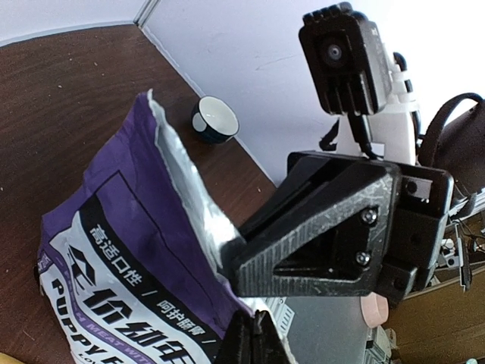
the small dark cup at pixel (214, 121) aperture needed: 10 cm
